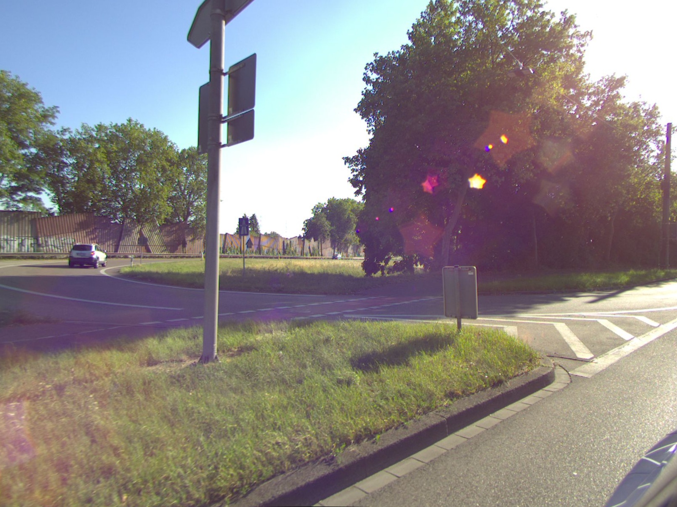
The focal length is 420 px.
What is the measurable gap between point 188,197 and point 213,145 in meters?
60.8

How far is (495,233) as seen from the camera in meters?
32.6

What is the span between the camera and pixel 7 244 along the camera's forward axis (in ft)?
128

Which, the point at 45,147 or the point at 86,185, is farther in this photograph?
the point at 86,185

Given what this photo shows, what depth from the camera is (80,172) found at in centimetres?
4498

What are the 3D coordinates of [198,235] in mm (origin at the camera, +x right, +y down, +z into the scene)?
(-22139, -2740, 65396)

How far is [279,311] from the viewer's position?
34.8ft

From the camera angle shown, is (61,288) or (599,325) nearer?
(599,325)

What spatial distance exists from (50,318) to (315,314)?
18.7 feet

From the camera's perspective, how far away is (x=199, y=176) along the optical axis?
67.0m

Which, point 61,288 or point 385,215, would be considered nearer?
point 61,288

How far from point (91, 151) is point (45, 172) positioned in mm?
5620

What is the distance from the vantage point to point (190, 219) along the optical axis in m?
67.1

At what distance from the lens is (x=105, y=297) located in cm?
1280

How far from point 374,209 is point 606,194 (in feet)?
50.5

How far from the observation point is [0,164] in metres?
37.1

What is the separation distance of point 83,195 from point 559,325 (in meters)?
50.9

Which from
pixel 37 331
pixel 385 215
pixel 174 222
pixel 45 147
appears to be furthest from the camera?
pixel 174 222

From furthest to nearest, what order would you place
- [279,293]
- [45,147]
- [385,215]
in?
[45,147]
[385,215]
[279,293]

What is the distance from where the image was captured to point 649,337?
7742 mm

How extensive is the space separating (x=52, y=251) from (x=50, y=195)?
30.3 feet

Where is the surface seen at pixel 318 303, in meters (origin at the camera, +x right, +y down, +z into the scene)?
(-0.63, 1.48, 13.00)

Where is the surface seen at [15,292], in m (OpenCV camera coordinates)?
(-10.58, 1.22, 13.23)
